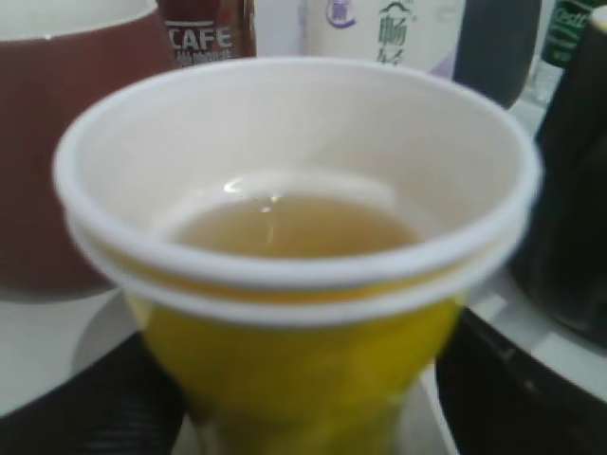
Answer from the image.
Q: Tell me the distance from the viewpoint to pixel (459, 318).
A. 15 cm
B. 11 cm
A: B.
Q: Where along the depth axis is pixel (602, 335), counting from the camera?
A. 26 cm
B. 7 cm
C. 14 cm
D. 50 cm
A: C.
Q: camera to pixel (353, 159) distance pls
A. 7 cm
B. 11 cm
A: B.
Q: how far away is pixel (424, 15) from the camera in this shot
A. 7 cm
B. 32 cm
C. 15 cm
D. 3 cm
A: C.
Q: From the camera, how far is pixel (69, 232)?
A. 7 cm
B. 14 cm
C. 26 cm
A: B.
Q: For this image, determine the depth of pixel (603, 143).
A. 12 cm
B. 5 cm
C. 7 cm
A: A.
Q: depth of pixel (65, 124)
A. 12 cm
B. 6 cm
A: A.
